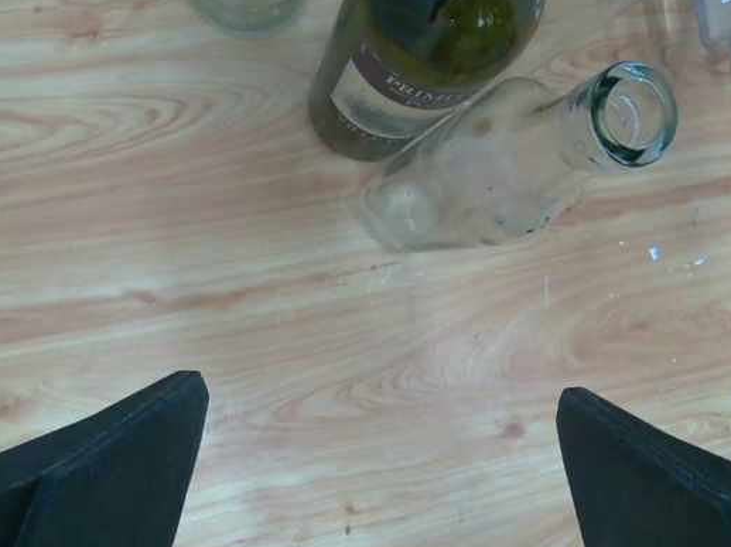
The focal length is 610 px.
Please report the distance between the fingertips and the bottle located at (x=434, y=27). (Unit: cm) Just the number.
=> 14.1
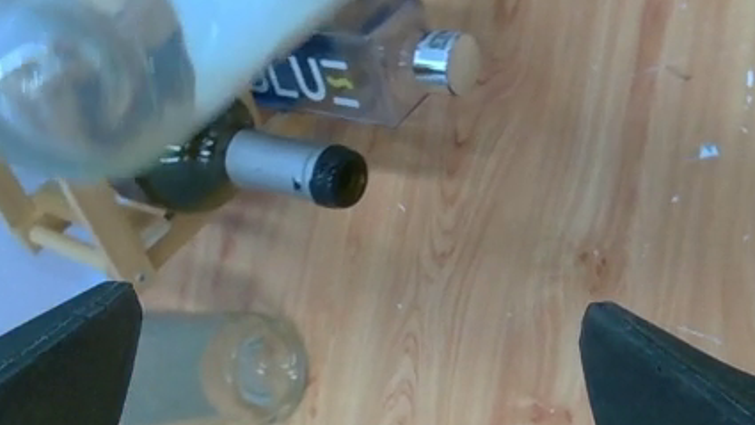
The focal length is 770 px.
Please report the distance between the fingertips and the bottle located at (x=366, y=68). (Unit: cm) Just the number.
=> 28.6
